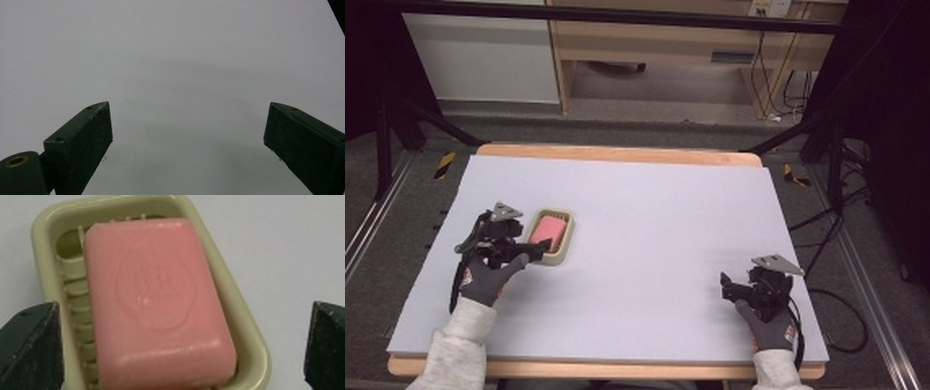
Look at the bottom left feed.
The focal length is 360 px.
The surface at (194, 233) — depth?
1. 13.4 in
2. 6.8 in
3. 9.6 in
2
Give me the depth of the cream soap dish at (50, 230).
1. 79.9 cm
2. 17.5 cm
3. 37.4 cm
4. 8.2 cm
2
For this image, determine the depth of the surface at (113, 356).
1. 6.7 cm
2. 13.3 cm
2
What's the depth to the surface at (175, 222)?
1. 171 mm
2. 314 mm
1
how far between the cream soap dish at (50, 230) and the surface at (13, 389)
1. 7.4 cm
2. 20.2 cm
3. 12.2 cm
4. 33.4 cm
3
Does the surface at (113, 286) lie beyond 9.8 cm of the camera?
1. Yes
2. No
1
